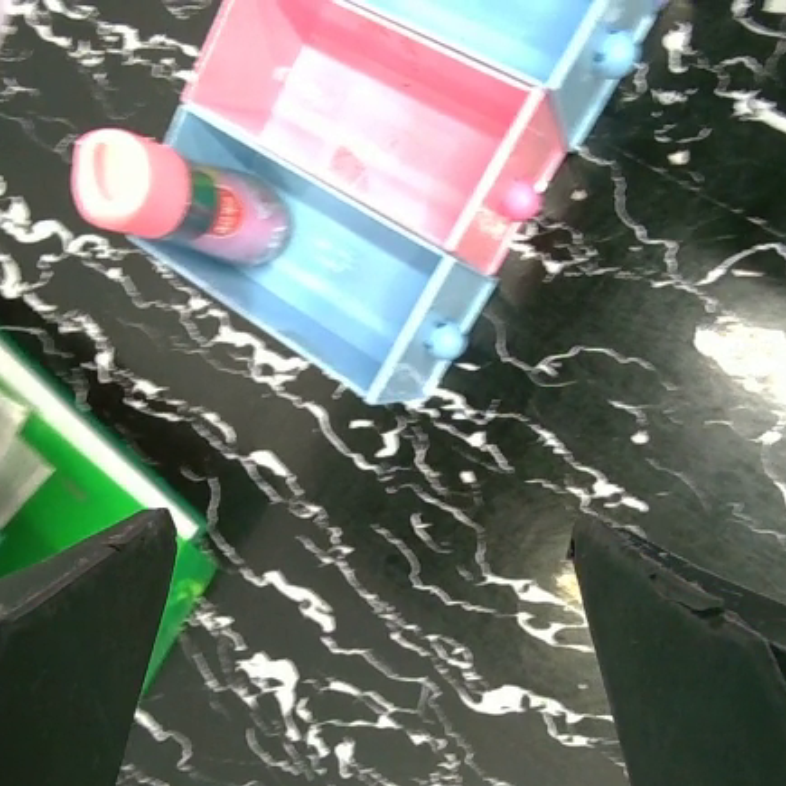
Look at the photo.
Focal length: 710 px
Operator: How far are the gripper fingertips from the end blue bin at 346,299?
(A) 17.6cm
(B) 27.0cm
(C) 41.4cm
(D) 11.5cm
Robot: B
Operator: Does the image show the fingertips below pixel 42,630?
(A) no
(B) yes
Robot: A
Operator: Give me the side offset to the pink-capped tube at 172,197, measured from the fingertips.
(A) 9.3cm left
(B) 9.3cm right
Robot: A
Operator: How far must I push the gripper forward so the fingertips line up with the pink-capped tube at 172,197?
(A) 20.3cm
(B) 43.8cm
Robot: A
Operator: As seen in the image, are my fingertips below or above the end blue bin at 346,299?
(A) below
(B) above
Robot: A
